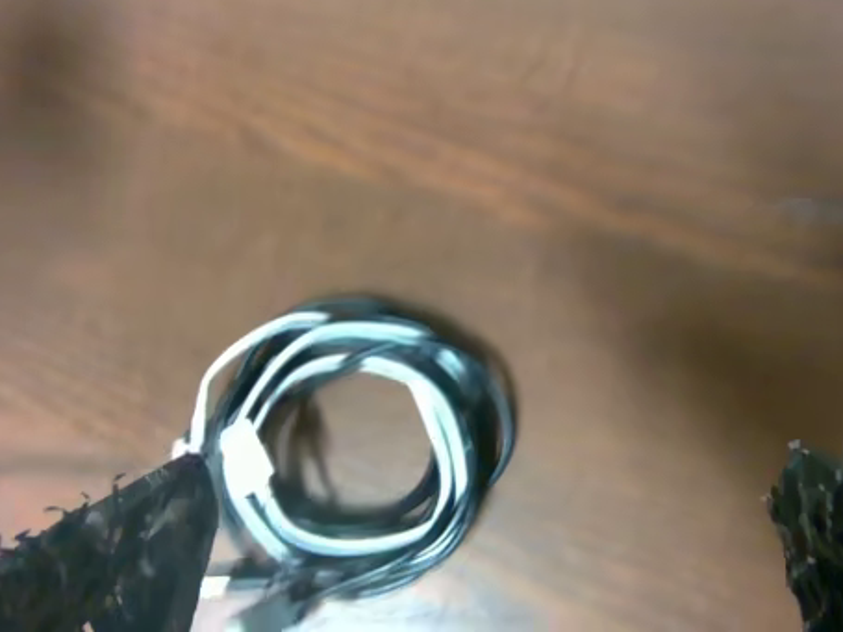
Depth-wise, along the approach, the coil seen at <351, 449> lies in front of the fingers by 16 centimetres.
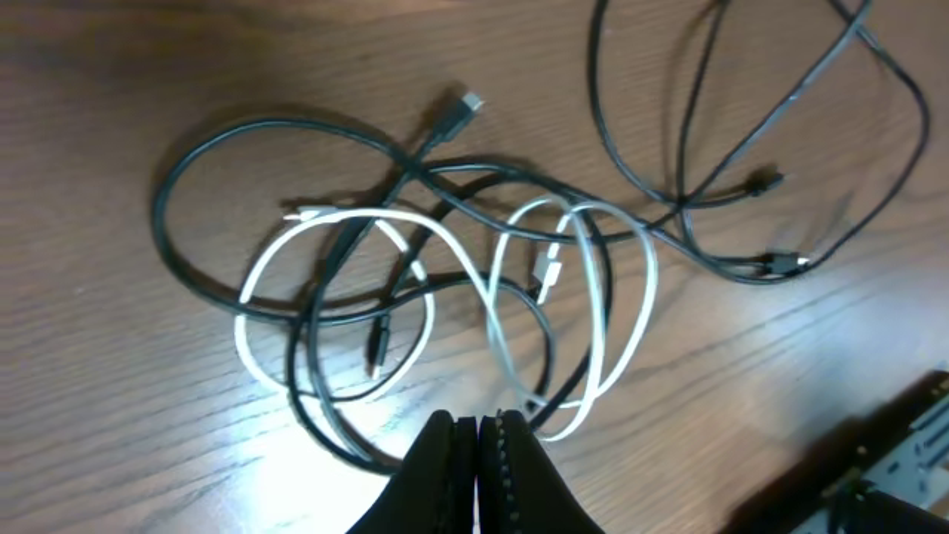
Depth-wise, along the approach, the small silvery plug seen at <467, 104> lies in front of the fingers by 17 centimetres.
